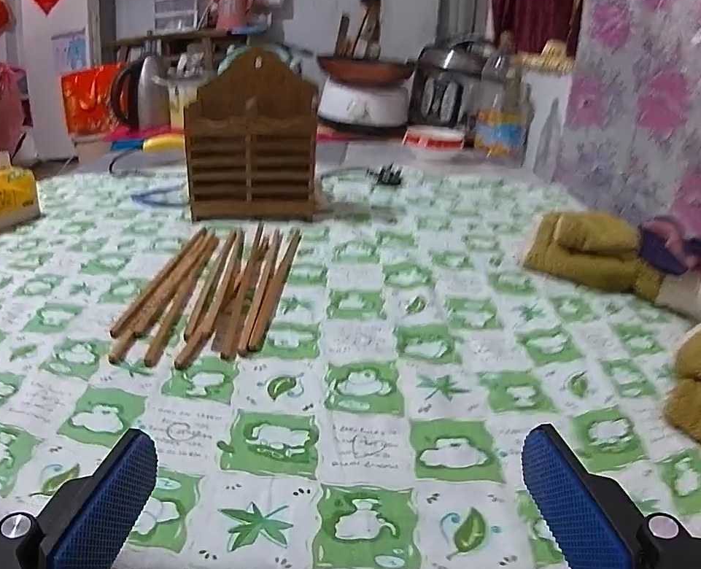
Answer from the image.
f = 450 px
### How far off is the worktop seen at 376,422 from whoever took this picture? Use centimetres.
22.4 centimeters

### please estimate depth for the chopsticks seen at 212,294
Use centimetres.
32.4 centimeters

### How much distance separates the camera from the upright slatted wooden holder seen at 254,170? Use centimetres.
48.0 centimeters

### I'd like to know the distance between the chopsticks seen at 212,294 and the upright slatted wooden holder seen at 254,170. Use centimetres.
20.6 centimeters

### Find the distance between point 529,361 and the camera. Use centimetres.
28.3 centimeters

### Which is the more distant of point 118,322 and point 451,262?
Point 451,262

